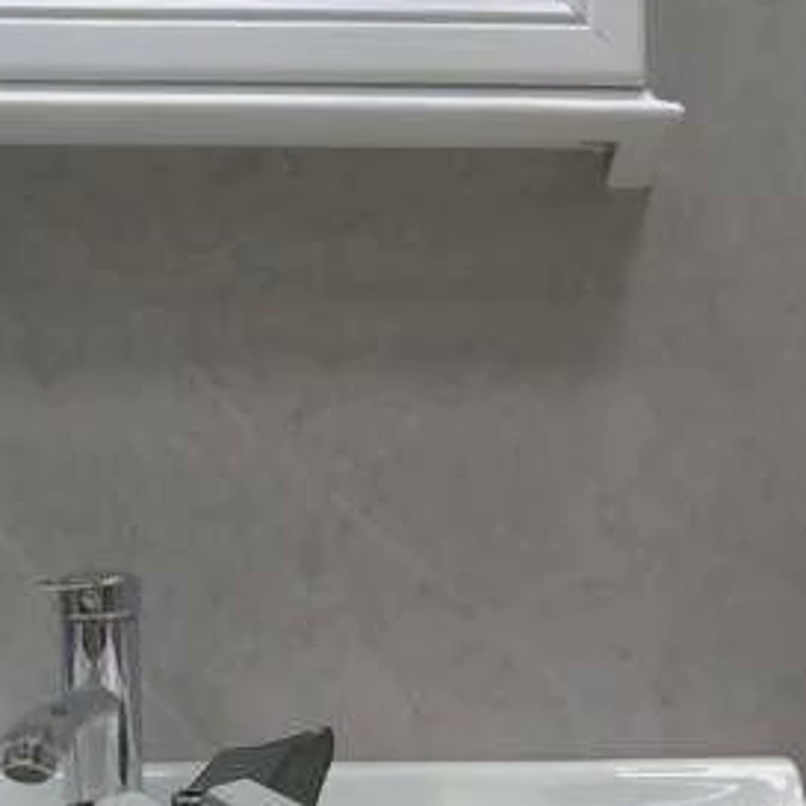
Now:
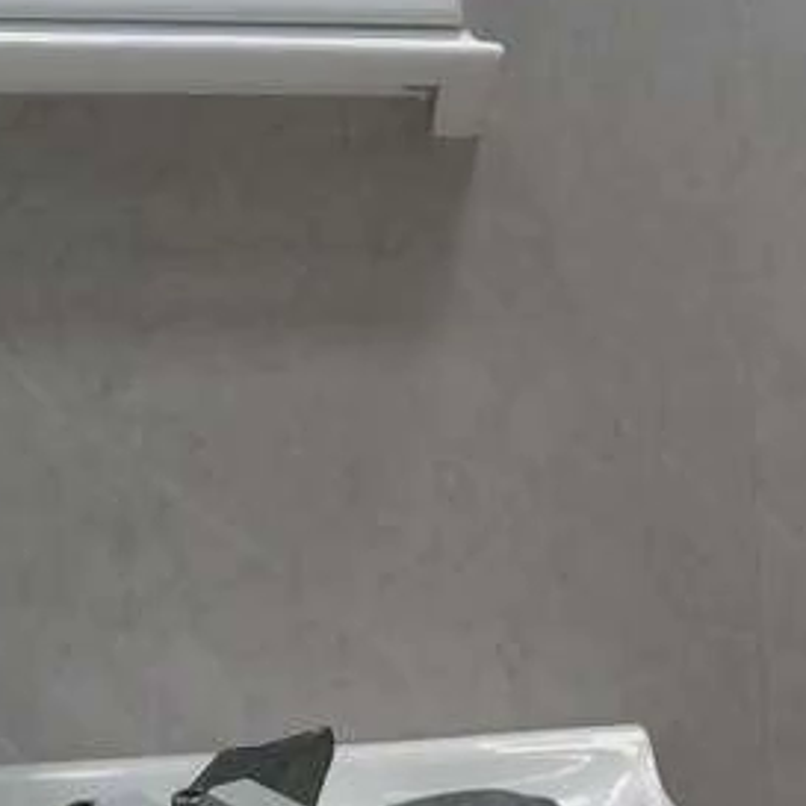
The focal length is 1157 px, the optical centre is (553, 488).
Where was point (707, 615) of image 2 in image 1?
out of view
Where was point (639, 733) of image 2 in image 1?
[787, 765]
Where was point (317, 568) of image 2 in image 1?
[485, 592]
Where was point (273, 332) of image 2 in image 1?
[452, 368]
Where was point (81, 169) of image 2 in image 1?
[284, 216]
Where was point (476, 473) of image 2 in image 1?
[639, 508]
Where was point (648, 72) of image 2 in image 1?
out of view
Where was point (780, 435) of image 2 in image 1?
out of view
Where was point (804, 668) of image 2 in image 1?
out of view
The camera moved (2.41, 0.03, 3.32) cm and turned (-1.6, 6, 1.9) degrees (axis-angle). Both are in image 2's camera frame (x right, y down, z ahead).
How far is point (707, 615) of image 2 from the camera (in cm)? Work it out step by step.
Match in image 1: out of view, so can't triangulate
Estimated depth ~ 72.3 cm
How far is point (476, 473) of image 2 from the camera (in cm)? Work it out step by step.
Match in image 1: (639, 508)
Lens distortion: small
Corrected for the turn = (639, 508) rotated by (1.6, -6, -1.9) degrees = (518, 475)
Disparity in x = 518 - 476 = 42 px
Pixels from centre = 518 - 553 = -35 px
Depth = (focal length * move right - pixels from centre * move ahead) / disparity = (1157 * 2.41 - (-35) * 3.32) / 42 = (2788.37 - (-116.2)) / 42 = 2904.57 / 42 = 69.2 cm
